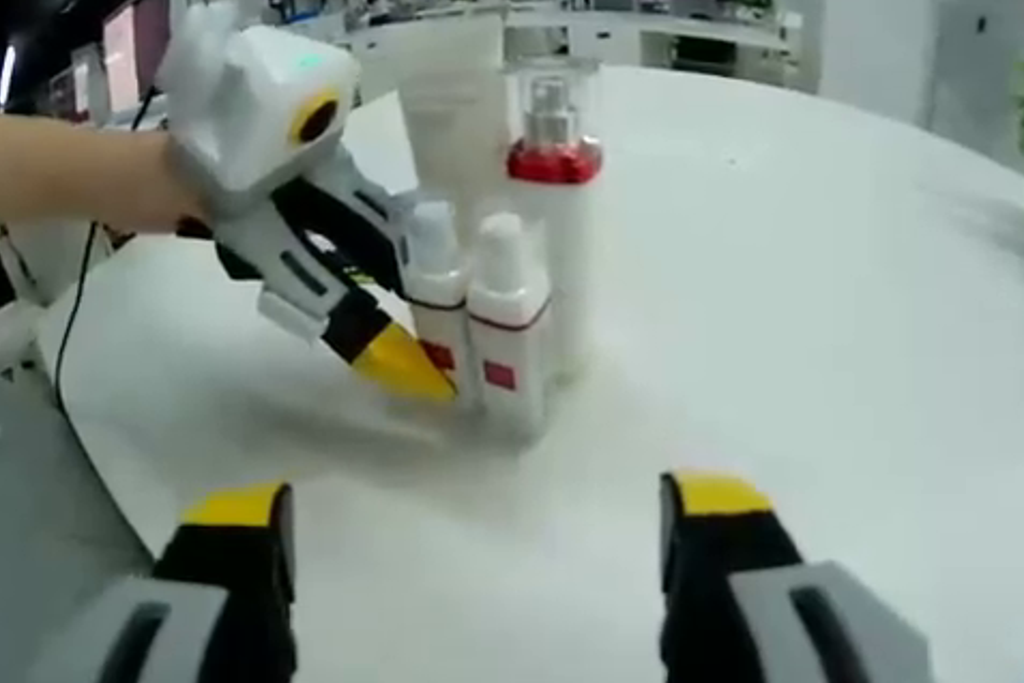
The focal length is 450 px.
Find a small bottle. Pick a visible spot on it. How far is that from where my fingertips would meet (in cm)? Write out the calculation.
Where the fingertips would meet: at (513, 466), depth: about 12.8 cm
Small bottle: at (507, 297), depth: about 16.4 cm
Forward = object depth - fingertip depth = 16.4 - 12.8 = 3.6 cm
Right of the fingertips: about 0.0 cm
Down from the fingertips: about -5.0 cm
Distance = sqrt(forward^2 + right^2 + down^2) = sqrt(3.6^2 + 0.0^2 + (-5.0)^2) = 6.2 cm
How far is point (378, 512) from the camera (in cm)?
19.1
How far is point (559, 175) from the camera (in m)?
0.175
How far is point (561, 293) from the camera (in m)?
0.206
